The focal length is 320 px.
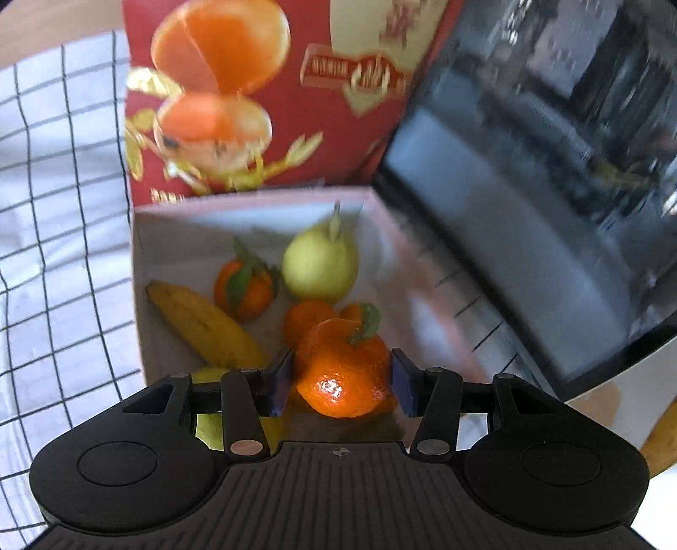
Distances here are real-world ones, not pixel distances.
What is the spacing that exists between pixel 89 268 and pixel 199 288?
4.23 inches

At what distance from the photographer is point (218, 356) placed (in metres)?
0.18

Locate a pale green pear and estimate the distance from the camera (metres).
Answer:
[320, 267], 0.224 metres

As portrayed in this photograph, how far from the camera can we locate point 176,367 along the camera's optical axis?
191 mm

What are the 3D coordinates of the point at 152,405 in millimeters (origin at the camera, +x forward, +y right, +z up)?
(73, -53, -36)

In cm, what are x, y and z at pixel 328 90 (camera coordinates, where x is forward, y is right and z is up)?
(20.2, -0.8, 13.6)

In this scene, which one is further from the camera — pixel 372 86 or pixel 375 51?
pixel 372 86

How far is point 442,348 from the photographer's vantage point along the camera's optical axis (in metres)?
0.22

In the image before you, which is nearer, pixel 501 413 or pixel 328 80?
pixel 501 413

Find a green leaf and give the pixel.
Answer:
(370, 321)

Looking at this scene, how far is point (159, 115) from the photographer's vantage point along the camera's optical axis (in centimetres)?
17.0

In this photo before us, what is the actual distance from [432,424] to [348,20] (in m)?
0.23

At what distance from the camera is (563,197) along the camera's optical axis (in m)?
0.23

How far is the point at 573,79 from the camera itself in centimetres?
16.9

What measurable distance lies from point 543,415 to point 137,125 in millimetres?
268

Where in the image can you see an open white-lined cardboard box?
[140, 262]

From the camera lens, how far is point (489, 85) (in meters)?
0.28

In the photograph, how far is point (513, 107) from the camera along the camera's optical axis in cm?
26.3

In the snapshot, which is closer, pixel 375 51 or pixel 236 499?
pixel 236 499
